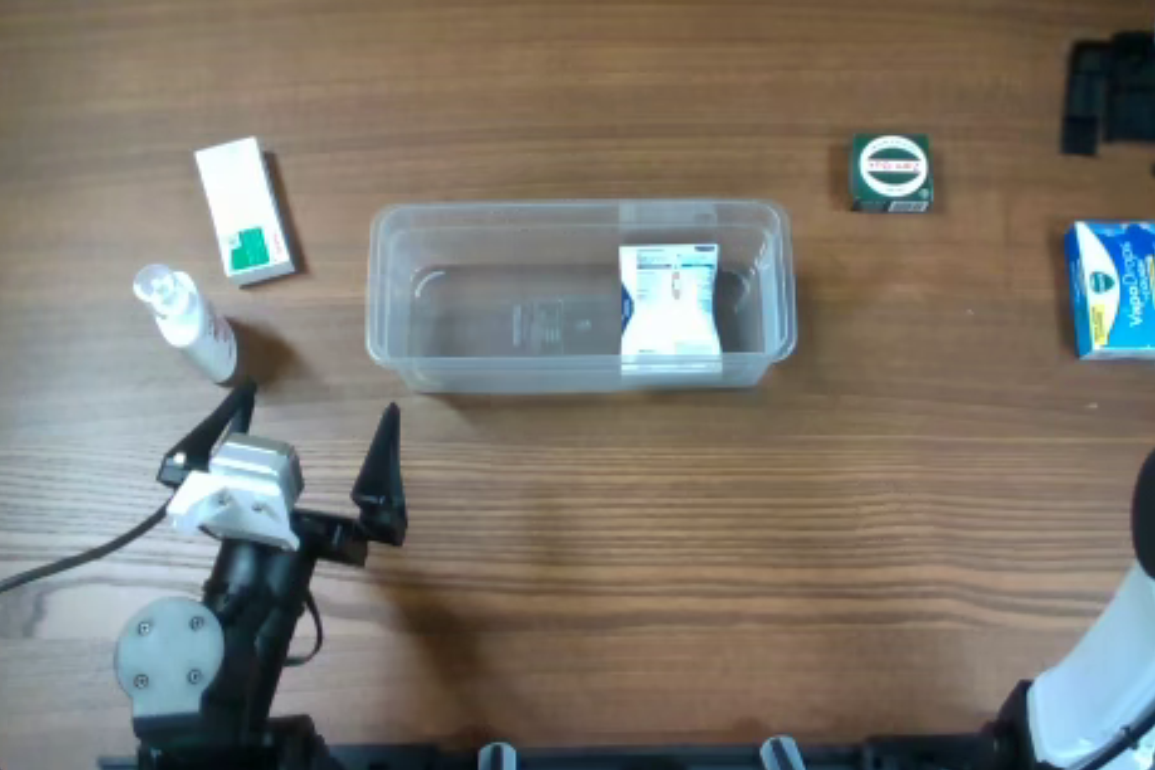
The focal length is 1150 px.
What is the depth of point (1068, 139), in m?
0.69
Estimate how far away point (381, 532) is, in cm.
71.2
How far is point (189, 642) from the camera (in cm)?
58.9
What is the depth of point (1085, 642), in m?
0.64
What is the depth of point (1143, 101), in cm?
66.3
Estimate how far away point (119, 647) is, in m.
0.59
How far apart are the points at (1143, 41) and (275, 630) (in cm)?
61.2
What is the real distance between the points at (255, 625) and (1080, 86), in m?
0.58
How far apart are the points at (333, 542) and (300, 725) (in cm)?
12.2
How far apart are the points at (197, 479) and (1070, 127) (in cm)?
56.8
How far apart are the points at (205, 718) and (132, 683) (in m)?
0.04
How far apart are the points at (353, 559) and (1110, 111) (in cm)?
52.3
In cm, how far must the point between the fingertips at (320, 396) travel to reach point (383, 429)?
5.6
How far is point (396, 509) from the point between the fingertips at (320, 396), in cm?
8.9
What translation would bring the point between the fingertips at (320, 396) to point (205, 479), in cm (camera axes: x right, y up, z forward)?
-5.6, -4.8, -5.5
